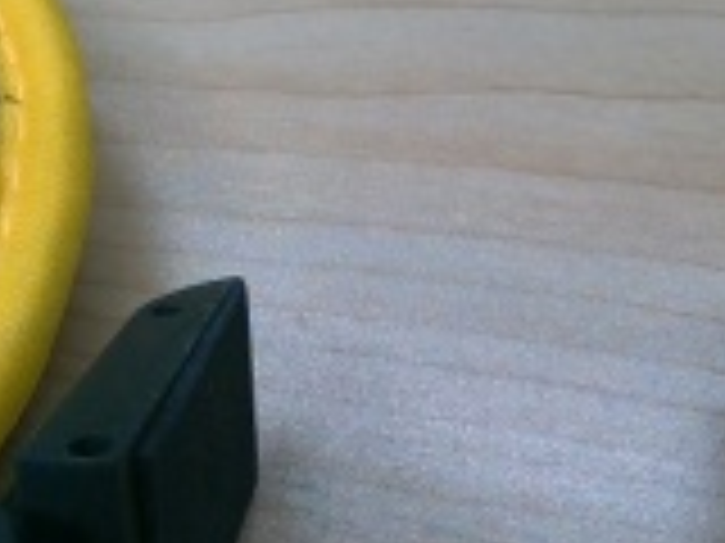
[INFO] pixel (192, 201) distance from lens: 12.8 cm
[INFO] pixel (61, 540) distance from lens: 6.6 cm
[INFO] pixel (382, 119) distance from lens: 13.2 cm
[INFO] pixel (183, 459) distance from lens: 7.3 cm
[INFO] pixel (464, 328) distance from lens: 11.5 cm
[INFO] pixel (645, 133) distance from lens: 12.8 cm
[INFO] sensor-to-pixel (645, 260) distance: 11.8 cm
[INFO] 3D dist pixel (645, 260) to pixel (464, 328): 2.4 cm
